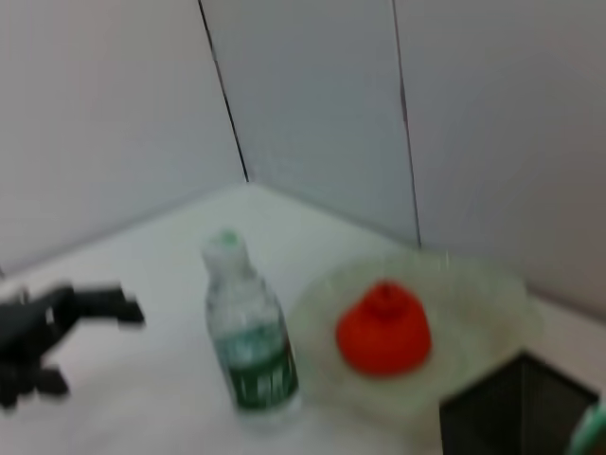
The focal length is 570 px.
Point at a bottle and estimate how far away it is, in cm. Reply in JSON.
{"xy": [251, 336], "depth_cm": 42.6}
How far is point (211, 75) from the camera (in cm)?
90.3
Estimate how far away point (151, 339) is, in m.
0.621
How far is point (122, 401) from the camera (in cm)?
54.0
